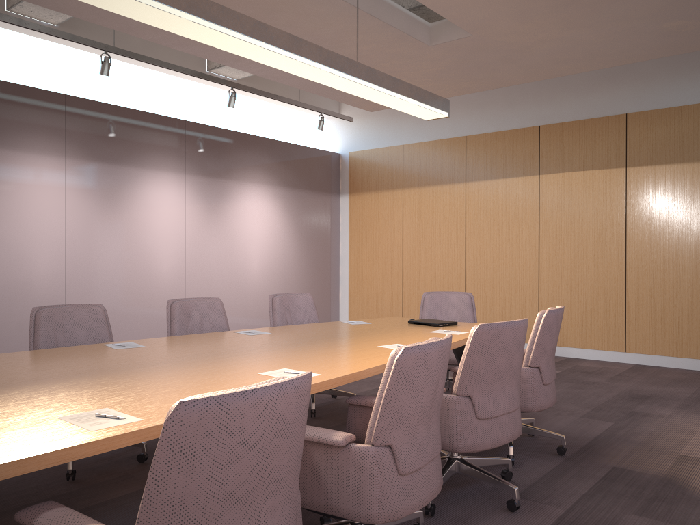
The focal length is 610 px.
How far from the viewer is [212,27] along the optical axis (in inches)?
119

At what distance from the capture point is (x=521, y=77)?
241 inches

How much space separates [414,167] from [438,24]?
4150 millimetres

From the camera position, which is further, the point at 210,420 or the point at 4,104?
the point at 4,104

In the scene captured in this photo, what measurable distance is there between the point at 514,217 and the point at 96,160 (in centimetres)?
534

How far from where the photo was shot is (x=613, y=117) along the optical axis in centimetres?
748

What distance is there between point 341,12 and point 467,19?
0.97m

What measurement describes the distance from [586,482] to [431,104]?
2829mm

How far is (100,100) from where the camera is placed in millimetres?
7235

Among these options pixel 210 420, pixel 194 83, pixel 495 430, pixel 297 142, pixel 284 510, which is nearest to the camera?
pixel 210 420

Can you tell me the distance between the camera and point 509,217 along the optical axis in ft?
27.3

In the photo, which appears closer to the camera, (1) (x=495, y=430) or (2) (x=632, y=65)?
(1) (x=495, y=430)

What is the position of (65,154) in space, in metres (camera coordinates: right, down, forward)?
(-3.09, -1.18, 6.58)

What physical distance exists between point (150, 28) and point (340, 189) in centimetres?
560

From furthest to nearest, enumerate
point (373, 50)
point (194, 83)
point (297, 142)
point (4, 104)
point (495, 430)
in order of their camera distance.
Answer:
point (297, 142) > point (194, 83) > point (4, 104) > point (373, 50) > point (495, 430)

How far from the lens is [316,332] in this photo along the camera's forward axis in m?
4.18

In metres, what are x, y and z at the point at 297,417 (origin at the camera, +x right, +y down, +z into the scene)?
(-0.14, 0.40, 1.58)

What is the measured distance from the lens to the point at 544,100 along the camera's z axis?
802 cm

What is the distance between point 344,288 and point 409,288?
129cm

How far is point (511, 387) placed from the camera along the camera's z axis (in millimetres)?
3109

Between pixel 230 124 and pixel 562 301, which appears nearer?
pixel 562 301

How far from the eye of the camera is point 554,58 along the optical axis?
5.53 m

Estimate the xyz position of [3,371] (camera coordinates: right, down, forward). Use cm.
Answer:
(-155, 49, 271)
